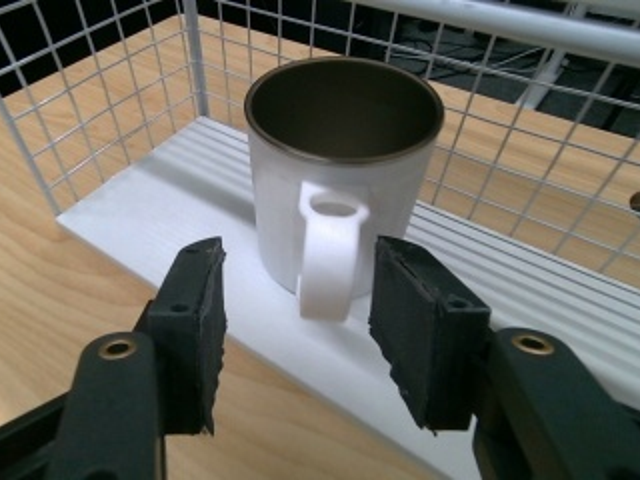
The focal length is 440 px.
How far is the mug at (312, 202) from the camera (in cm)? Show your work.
Physical size ~ 12.5 cm
Endpoints: (284, 284), (361, 59)
Size in pixels = sqrt((361 - 284)**2 + (284 - 59)**2) = 238 px
Distance from the camera = focal length * physical size / size in pixels = 440 * 12.5 / 238 = 23.1 cm
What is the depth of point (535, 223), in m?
0.30
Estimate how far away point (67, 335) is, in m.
0.25
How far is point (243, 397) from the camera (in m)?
0.23
